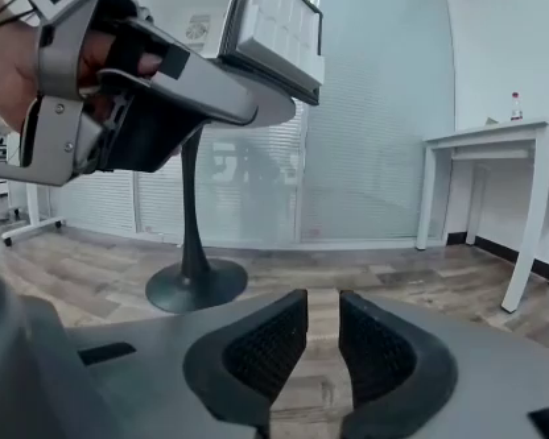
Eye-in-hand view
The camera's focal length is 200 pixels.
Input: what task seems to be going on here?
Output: Someone seems to be using a hand-held gripper device near a small round table, perhaps to handle the things on it.
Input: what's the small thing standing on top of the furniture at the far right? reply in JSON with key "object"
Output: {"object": "bottle"}
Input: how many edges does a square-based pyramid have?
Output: A square-based pyramid has 8 edges.
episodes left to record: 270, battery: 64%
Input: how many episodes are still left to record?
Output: There are 270 episodes left to record.
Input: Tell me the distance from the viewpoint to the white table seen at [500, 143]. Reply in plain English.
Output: From the viewpoint of this photo, the white table seen at [500, 143] is 44.8 cm away.
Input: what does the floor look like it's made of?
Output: It looks like wood or wood-effect planks.
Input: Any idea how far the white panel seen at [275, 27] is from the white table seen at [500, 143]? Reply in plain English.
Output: The distance from the white panel seen at [275, 27] to the white table seen at [500, 143] is 101.8 cm.
